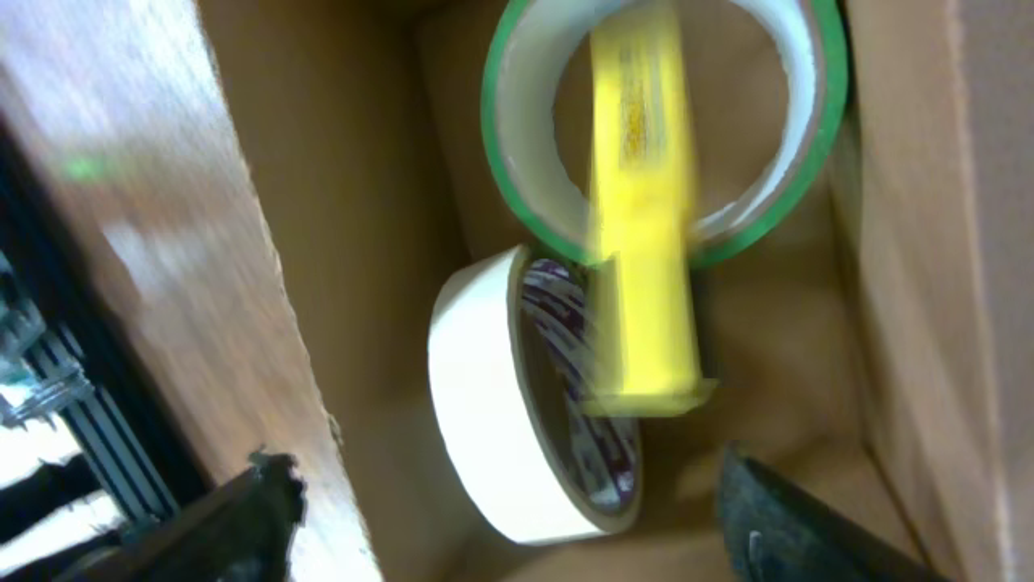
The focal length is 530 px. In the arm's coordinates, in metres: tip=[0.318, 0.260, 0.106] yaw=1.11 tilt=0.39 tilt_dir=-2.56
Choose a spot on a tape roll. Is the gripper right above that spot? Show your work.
Tape roll: pixel (546, 463)
Spot straight below the gripper: (614, 314)
Gap right in the picture ≈ -0.002 m
Gap up in the picture ≈ -0.012 m
Picture right, in the arm's axes = (cos(yaw), sin(yaw)) = (cos(1.11), sin(1.11)) = (0.445, 0.896)
Picture up, in the arm's axes = (-sin(yaw), cos(yaw)) = (-0.896, 0.445)
Move = gap right × picture right + gap up × picture up = -0.002 × (0.445, 0.896) + (-0.012) × (-0.896, 0.445) = (0.010, -0.007) m
Target = tip + move = (0.318, 0.260) + (0.010, -0.007) = (0.328, 0.253) m
Distance to move = √(0.010² + (-0.007)²) = 0.012 m
Lined up (within 0.02 m)? 0.012 < 0.02, so yes
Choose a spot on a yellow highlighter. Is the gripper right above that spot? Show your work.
Yellow highlighter: pixel (651, 385)
Spot straight below the gripper: (614, 314)
Gap right in the picture ≈ 0.020 m
Gap up in the picture ≈ 0.009 m, after correcting for the viewing angle (in raw pixels, the point is below the landing spot)
Picture right, in the arm's axes = (cos(yaw), sin(yaw)) = (cos(1.11), sin(1.11)) = (0.445, 0.896)
Picture up, in the arm's axes = (-sin(yaw), cos(yaw)) = (-0.896, 0.445)
Move = gap right × picture right + gap up × picture up = 0.020 × (0.445, 0.896) + 0.009 × (-0.896, 0.445) = (0.001, 0.022) m
Target = tip + move = (0.318, 0.260) + (0.001, 0.022) = (0.319, 0.282) m
Distance to move = √(0.001² + 0.022²) = 0.022 m
Lined up (within 0.02 m)? 0.022 ≥ 0.02, so no
